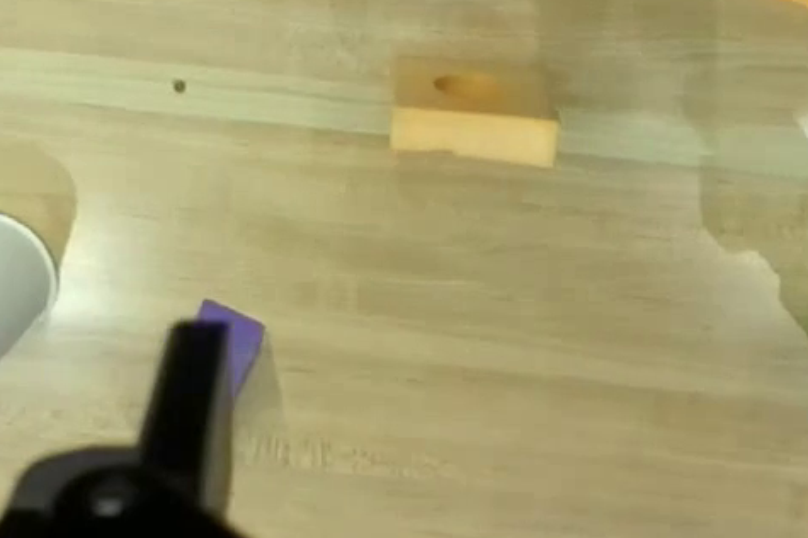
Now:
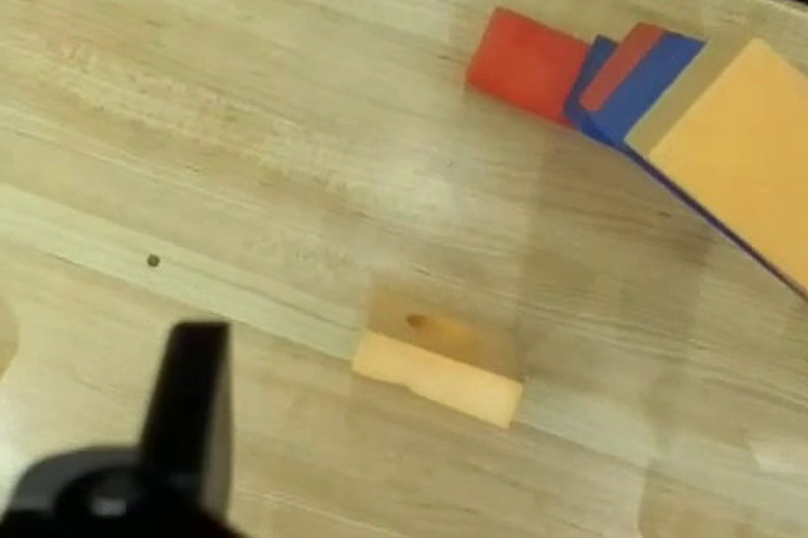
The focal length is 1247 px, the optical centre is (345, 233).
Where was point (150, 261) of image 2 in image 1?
[176, 87]
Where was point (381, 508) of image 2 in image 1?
[454, 262]
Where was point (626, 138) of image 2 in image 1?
out of view
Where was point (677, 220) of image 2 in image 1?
out of view
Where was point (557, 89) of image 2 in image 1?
out of view
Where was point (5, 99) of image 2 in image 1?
out of view
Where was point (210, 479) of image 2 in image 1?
on the gripper
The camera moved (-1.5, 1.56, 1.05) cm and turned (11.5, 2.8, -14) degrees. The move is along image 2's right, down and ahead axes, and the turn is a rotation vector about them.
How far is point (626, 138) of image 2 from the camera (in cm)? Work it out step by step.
Same point in image 1: out of view, so can't triangulate
Depth ≈ 32.9 cm
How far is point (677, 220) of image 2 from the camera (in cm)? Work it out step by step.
Same point in image 1: out of view, so can't triangulate
Depth ≈ 60.7 cm
